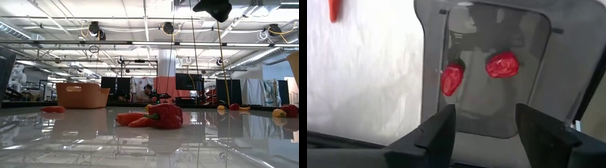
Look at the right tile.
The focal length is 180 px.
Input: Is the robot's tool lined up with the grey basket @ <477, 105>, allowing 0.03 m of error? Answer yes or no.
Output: no
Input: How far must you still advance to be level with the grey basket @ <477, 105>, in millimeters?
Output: 116 mm along the approach axis.
